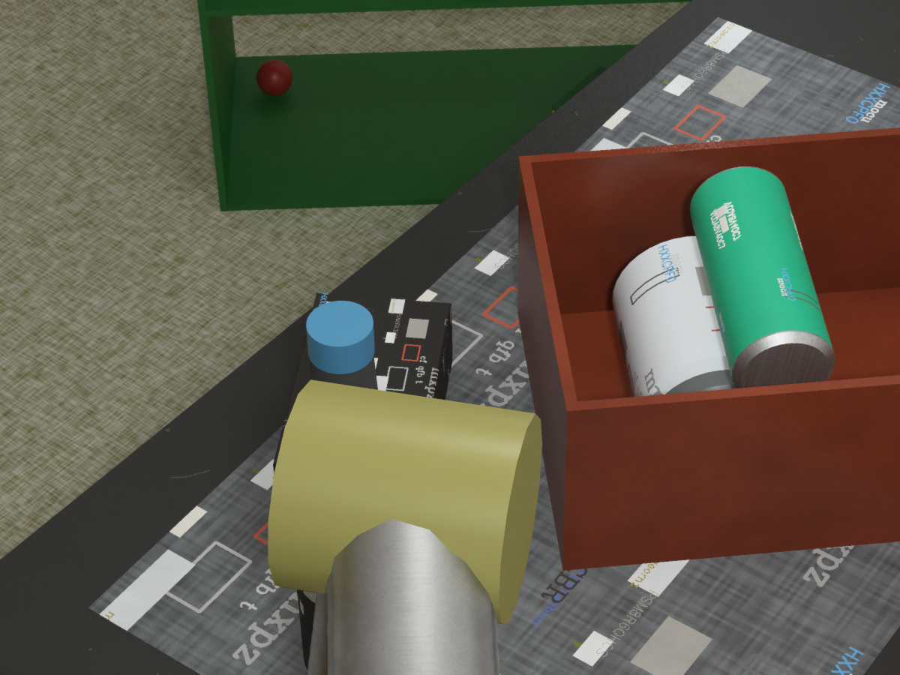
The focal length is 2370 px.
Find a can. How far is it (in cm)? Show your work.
Location: (760, 280)
Edge pixels: (710, 291), (808, 267)
Apparent size = sqrt((808 - 710)^2 + (291 - 267)^2) = 101 px
Actual size: about 5.2 cm
Distance = focal length * actual size / apparent size = 2370 * 5.2 / 101 = 122.0 cm
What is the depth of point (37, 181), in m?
2.717
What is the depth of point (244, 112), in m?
2.789
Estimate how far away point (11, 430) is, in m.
2.427
